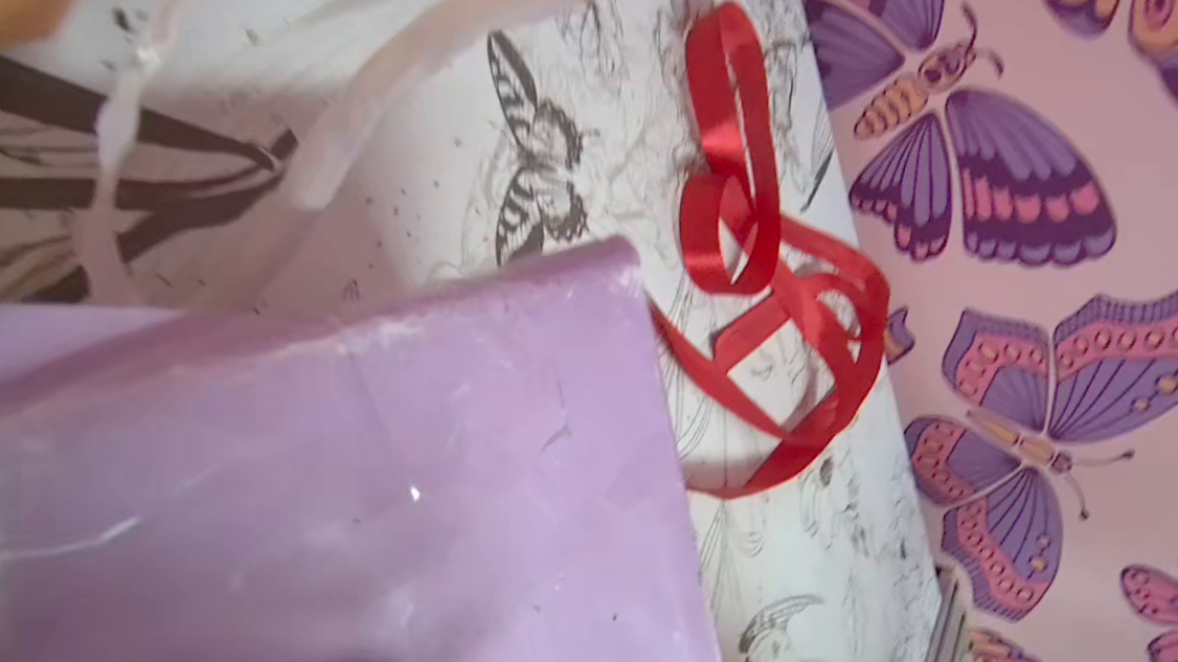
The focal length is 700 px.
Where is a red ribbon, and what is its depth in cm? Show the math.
Pixel: (733, 151)
Edge pixels: (689, 30), (817, 456)
Apparent size = √((817 - 689)² + (456 - 30)²) = 445 px
True size ≈ 22.6 cm
Depth = focal length × true size / apparent size = 700 × 22.6 / 445 = 35.6 cm
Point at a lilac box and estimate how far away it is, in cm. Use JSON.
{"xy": [225, 552], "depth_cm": 8.4}
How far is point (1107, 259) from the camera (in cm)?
49.2
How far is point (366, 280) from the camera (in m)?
0.199
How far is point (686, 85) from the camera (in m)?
0.365
